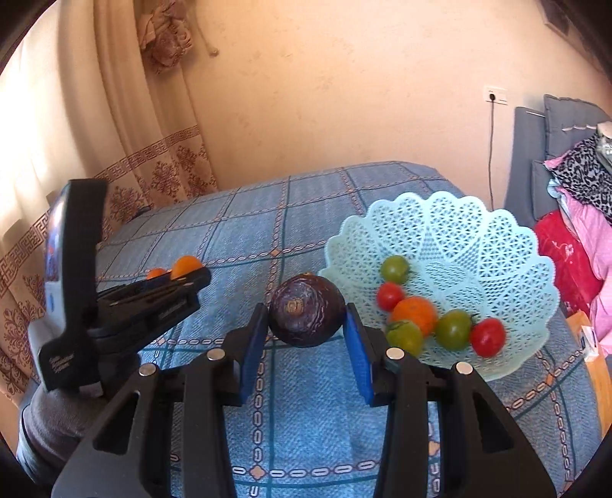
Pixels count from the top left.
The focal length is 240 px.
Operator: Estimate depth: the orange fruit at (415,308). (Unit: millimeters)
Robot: Maybe 159 millimeters.
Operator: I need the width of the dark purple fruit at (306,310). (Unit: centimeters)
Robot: About 3.7 centimeters, judging by the image.
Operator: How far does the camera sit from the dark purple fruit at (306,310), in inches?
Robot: That's 4.3 inches.
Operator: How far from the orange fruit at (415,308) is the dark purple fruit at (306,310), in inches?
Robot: Around 3.9 inches, point to point.
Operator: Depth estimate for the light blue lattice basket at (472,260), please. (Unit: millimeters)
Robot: The camera is 206 millimeters from the light blue lattice basket at (472,260).
